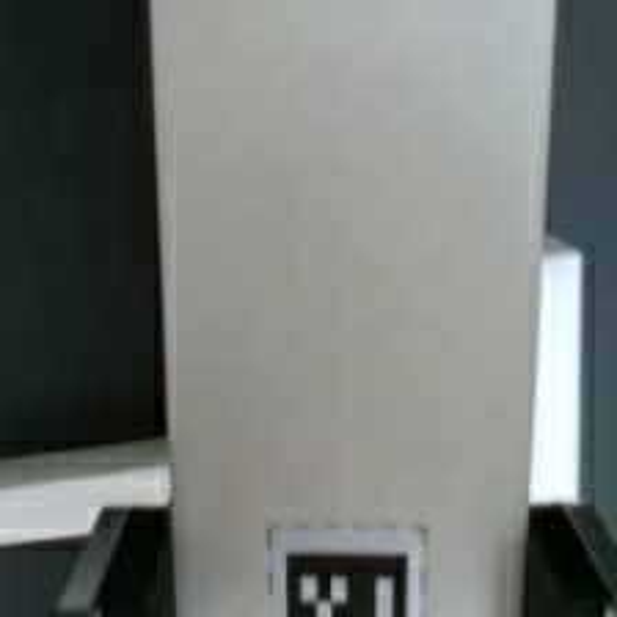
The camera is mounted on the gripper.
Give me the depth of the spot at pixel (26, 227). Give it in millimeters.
271 millimetres
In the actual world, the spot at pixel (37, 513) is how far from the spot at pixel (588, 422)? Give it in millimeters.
337 millimetres
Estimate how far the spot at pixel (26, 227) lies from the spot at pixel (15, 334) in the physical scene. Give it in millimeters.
40 millimetres
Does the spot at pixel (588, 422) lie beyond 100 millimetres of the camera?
yes
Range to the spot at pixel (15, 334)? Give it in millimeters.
278 millimetres
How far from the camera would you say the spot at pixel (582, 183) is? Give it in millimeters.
256 millimetres
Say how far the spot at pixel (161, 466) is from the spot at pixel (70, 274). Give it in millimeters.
89 millimetres
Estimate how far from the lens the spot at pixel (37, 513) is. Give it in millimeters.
261 millimetres
